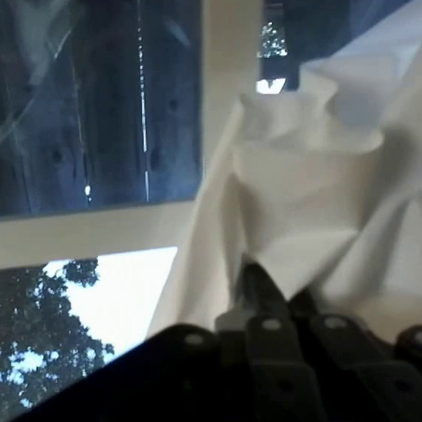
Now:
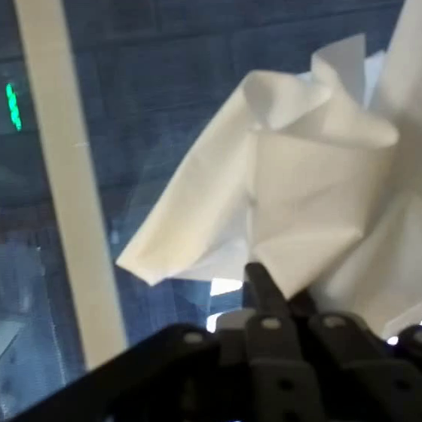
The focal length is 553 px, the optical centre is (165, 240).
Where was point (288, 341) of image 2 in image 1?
on the gripper
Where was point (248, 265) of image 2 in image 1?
moved
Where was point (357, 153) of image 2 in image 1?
moved
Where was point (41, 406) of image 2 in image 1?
on the gripper
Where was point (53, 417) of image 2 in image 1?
on the gripper
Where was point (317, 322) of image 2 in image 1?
on the gripper
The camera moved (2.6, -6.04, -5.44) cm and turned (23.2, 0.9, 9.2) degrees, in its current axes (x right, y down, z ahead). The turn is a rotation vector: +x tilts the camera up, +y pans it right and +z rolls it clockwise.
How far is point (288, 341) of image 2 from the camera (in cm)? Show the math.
In image 1: it moves with the camera, so can't triangulate
Depth by eye ≈ 12.0 cm
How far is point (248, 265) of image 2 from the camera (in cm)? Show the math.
In image 1: it moved, so can't triangulate
Depth by eye ≈ 16.3 cm
